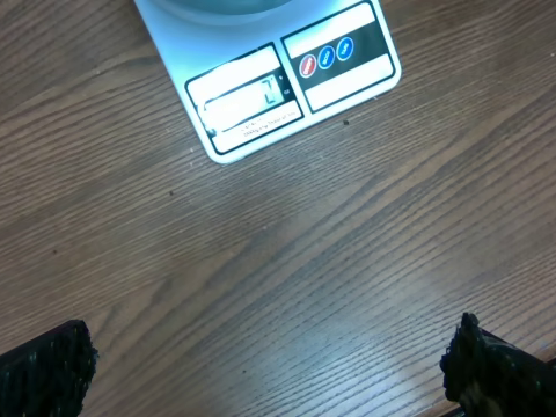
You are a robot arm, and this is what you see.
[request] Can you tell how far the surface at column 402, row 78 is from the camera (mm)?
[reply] 284 mm.
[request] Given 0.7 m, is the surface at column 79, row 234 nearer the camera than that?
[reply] Yep.
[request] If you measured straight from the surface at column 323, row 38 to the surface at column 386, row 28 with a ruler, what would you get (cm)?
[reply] 4.5 cm.
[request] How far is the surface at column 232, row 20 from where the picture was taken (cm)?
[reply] 25.0 cm.
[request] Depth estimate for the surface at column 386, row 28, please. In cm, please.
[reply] 26.2 cm.
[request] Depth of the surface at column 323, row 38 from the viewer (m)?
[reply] 0.259 m.
